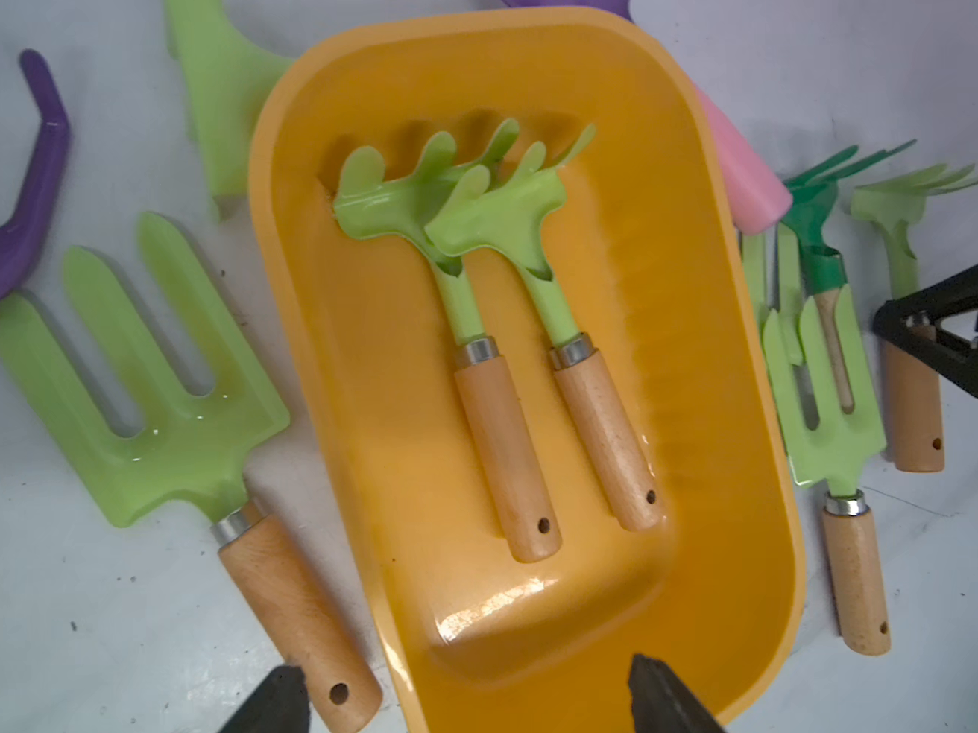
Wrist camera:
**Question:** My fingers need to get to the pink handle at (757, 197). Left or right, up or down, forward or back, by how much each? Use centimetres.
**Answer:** Right by 14.8 centimeters, up by 6.0 centimeters and forward by 19.3 centimeters

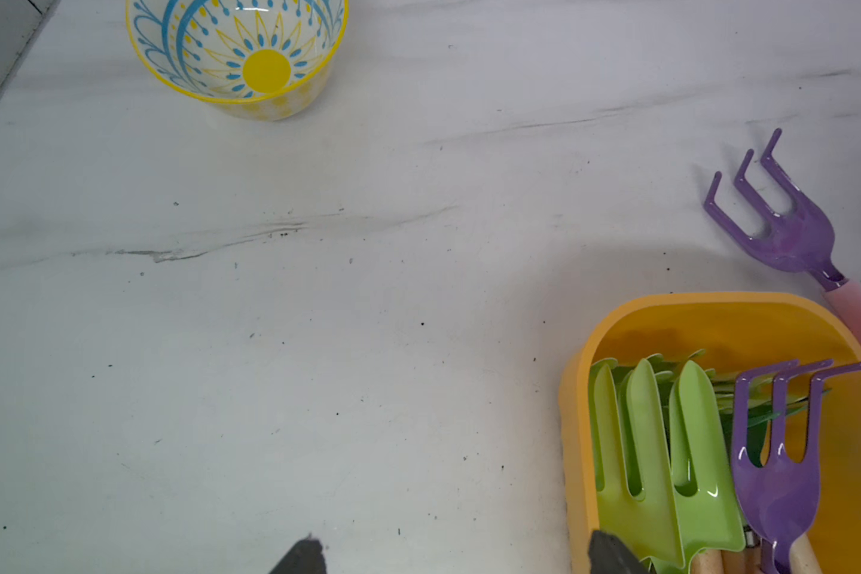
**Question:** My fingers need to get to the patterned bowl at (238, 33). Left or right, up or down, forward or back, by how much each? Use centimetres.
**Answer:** Left by 14.1 centimeters, up by 13.1 centimeters and forward by 27.5 centimeters

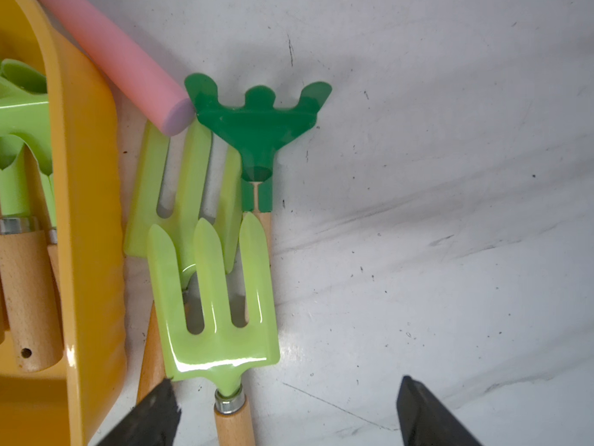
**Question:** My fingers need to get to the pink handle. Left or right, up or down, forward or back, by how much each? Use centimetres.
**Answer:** Left by 8.5 centimeters, up by 9.0 centimeters and forward by 11.2 centimeters

